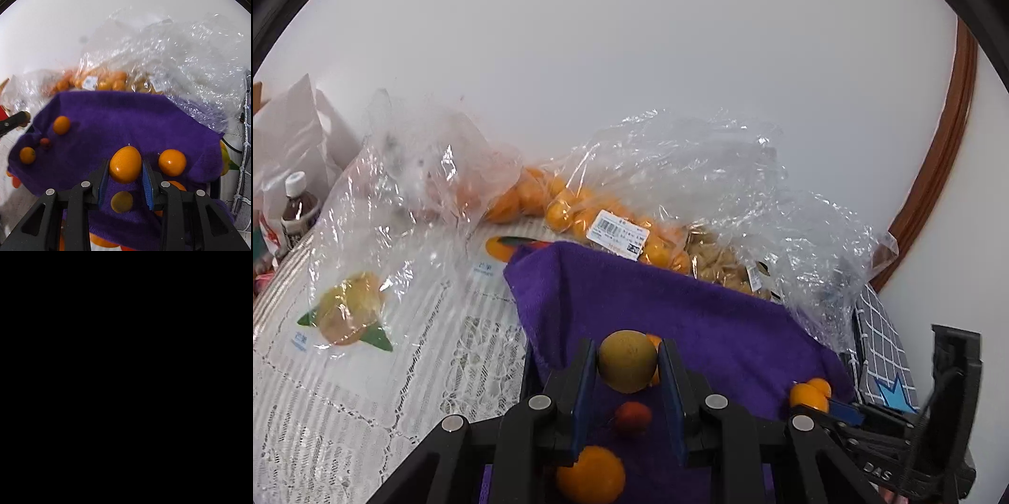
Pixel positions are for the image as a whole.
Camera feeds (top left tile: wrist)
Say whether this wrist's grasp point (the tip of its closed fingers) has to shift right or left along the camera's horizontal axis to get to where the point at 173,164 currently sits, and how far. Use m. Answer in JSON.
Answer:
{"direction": "right", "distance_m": 0.051}

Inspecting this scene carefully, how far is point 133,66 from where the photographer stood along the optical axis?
10.50 inches

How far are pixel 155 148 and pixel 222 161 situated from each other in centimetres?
9.4

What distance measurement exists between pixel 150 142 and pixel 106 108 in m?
0.11

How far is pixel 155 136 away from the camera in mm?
175

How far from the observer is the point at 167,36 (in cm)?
17.5

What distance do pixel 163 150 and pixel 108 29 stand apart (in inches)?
11.99

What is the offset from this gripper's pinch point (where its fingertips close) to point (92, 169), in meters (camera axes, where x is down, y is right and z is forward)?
(0.017, -0.046, 0.023)

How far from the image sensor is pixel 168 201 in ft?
0.19

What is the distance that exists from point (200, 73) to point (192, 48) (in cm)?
4.9

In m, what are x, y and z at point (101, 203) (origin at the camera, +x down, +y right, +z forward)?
(0.052, -0.016, 0.065)

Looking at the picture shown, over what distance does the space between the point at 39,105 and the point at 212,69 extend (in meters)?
0.44

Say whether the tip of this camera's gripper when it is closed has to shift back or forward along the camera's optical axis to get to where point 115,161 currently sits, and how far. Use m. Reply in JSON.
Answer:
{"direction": "back", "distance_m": 0.020}

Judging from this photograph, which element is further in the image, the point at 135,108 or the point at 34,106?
the point at 34,106

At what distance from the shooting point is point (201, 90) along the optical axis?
0.551ft

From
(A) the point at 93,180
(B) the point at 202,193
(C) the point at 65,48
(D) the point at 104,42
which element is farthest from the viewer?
(C) the point at 65,48

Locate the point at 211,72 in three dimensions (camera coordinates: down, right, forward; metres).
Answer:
(-0.092, 0.144, 0.148)

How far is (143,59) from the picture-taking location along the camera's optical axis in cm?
24.2

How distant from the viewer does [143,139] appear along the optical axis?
173mm

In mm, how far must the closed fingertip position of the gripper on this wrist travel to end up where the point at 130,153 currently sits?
22

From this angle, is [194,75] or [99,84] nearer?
[194,75]

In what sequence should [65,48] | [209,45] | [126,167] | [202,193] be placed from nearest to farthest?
[202,193] → [126,167] → [209,45] → [65,48]

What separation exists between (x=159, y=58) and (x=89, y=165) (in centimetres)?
23.3

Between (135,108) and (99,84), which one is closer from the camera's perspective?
(135,108)

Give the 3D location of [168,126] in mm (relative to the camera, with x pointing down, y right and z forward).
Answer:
(1, 69, 183)

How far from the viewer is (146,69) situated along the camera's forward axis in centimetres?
22.8

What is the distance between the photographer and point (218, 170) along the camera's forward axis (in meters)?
0.09
